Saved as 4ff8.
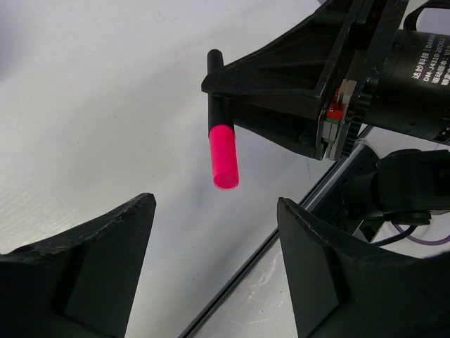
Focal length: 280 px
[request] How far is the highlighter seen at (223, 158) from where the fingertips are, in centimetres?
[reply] 2.7 cm
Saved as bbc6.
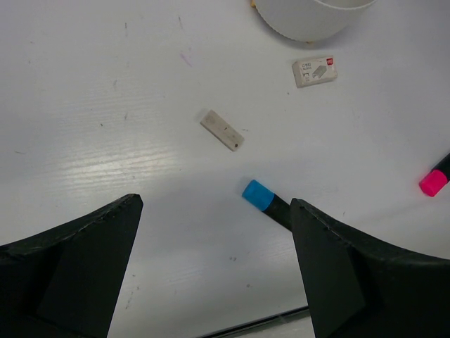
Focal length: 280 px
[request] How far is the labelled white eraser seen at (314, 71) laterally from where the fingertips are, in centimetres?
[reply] 11.9 cm to the right
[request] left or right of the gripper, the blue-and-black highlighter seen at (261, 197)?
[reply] right
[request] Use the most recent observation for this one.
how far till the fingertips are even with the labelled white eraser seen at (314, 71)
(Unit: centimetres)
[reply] 24.3 cm
